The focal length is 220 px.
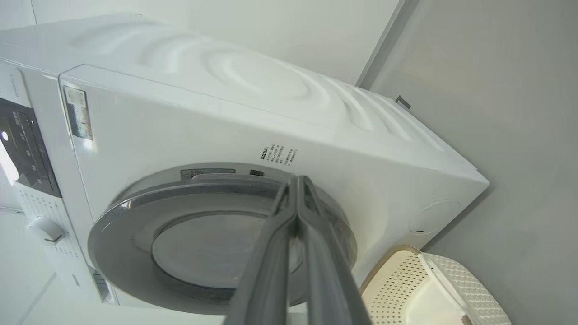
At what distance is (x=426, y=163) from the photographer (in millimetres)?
371

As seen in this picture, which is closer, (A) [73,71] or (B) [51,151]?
(A) [73,71]

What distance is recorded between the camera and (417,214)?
40.4 centimetres

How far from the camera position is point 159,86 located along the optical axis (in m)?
0.27

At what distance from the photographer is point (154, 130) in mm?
280

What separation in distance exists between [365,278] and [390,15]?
0.77 metres

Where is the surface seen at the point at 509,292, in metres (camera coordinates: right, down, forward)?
(0.368, 0.192, 0.353)

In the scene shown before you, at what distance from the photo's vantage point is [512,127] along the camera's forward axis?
1.376ft

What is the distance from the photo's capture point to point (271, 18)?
0.67 meters

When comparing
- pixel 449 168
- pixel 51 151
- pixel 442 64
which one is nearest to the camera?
pixel 51 151

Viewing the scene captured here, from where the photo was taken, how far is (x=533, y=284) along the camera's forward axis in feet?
1.07

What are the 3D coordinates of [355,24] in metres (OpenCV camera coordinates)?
(0.207, -0.483, 0.694)

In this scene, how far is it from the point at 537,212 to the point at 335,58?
0.67 meters

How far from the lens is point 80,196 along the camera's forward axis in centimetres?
32.5

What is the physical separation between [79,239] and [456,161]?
0.71 m

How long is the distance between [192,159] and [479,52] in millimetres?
702

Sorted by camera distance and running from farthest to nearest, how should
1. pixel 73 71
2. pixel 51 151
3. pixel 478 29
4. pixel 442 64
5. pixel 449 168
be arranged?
1. pixel 442 64
2. pixel 478 29
3. pixel 449 168
4. pixel 51 151
5. pixel 73 71

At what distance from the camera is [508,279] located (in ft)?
1.18

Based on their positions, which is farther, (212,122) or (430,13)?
(430,13)

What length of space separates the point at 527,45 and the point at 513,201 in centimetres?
32.6

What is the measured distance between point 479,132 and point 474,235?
0.23m

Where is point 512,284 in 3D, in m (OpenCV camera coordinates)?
(0.372, 0.178, 0.352)

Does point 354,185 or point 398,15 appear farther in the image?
point 398,15
